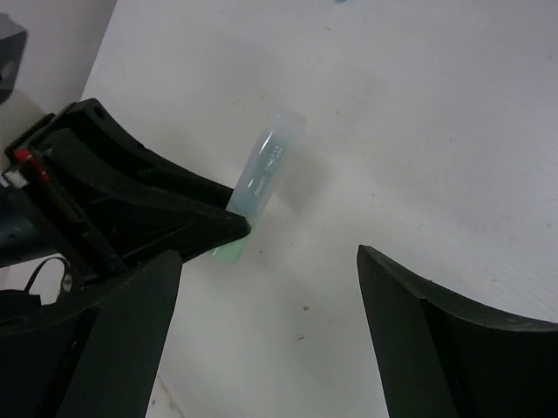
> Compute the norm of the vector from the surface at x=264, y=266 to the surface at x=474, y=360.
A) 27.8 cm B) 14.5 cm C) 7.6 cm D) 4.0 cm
A) 27.8 cm
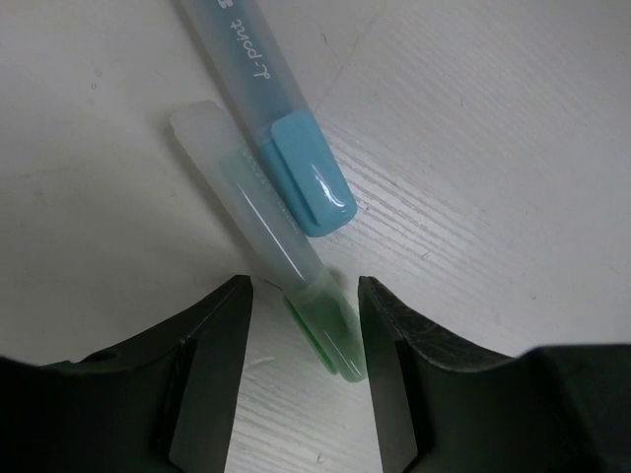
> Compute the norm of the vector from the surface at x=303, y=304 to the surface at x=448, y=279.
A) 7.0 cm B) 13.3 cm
A) 7.0 cm
